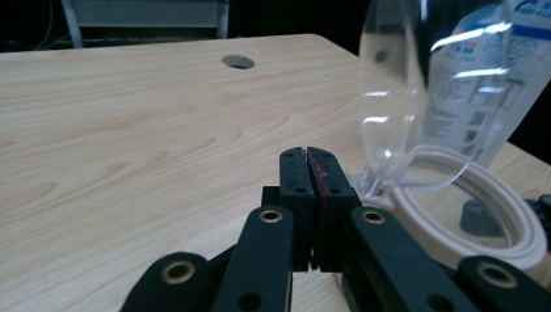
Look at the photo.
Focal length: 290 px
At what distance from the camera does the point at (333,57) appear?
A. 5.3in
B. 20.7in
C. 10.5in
B. 20.7in
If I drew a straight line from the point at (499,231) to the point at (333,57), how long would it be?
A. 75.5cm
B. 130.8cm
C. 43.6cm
C. 43.6cm
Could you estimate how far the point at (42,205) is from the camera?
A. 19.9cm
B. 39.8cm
A. 19.9cm
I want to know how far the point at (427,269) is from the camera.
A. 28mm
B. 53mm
B. 53mm
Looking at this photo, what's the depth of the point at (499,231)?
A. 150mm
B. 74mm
A. 150mm
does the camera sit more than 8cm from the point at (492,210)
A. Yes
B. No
A. Yes
